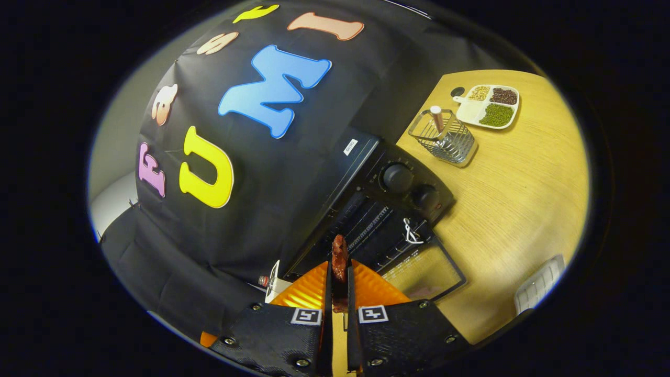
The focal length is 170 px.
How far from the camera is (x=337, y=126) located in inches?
19.13

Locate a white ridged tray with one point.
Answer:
(539, 283)

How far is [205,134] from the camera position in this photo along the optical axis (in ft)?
1.509

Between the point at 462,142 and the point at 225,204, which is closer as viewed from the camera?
the point at 462,142

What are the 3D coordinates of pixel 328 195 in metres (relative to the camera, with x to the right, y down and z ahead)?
(-0.012, 0.005, 0.247)

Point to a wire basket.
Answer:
[445,140]

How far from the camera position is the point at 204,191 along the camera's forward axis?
0.547 meters

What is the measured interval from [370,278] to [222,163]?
24.99 inches

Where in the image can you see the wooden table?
(518,199)

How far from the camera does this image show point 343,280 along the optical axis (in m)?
0.108

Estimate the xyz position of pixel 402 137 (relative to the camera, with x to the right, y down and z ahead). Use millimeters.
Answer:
(220, -204, 503)

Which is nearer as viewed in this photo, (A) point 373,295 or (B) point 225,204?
(A) point 373,295

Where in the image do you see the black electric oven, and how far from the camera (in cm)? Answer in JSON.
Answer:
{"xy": [366, 173], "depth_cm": 19.8}

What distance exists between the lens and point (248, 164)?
0.530 m

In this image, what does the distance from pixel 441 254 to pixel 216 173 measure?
721 mm

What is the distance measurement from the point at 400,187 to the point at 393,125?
0.387 metres

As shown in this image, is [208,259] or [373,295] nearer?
[373,295]

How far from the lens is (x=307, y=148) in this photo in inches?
20.38

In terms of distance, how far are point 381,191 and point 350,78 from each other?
444mm

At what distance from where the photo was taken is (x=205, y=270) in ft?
2.085

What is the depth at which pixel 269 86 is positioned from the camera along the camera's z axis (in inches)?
16.00
